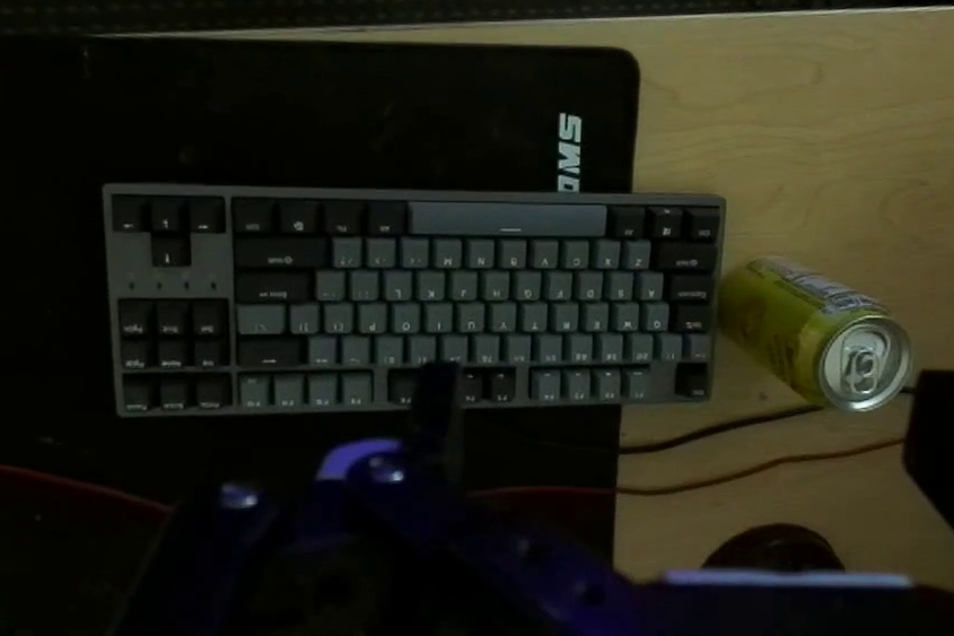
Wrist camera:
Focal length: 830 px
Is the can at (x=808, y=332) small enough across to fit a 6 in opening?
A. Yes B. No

A

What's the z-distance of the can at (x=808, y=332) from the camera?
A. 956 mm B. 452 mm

B

